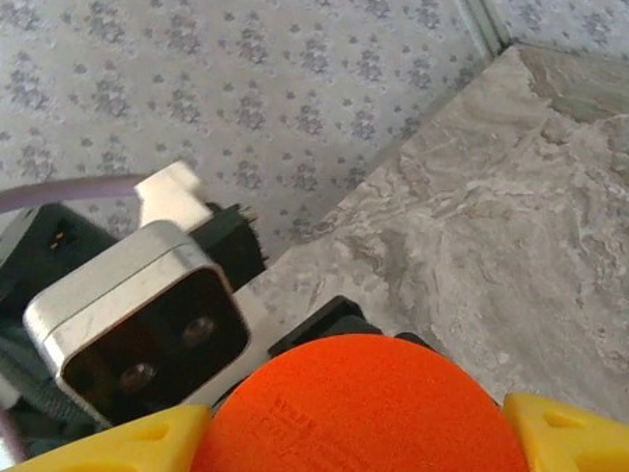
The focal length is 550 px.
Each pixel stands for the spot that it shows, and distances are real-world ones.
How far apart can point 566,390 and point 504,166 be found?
285mm

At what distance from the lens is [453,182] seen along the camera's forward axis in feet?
2.157

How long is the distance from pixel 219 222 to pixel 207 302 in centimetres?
2.4

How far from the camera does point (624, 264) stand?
46.0 cm

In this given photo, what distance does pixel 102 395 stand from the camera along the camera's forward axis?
0.422ft

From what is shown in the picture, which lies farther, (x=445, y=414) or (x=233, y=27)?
(x=233, y=27)

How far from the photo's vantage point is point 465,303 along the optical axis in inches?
21.13

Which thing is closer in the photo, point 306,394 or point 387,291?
point 306,394

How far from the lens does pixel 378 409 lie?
0.079 meters

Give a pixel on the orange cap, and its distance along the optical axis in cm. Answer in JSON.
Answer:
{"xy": [353, 444], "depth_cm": 7.6}

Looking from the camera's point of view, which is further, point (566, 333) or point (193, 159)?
point (193, 159)

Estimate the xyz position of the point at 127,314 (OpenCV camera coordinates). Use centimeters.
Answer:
(-4.1, 1.7, 12.2)

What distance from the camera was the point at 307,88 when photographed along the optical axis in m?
0.752

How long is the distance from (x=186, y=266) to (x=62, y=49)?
0.598 meters

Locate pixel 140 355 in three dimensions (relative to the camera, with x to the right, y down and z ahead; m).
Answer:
(-0.040, 0.028, 0.130)

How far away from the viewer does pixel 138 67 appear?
662 mm

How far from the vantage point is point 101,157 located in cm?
69.0

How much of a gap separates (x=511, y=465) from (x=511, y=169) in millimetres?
583
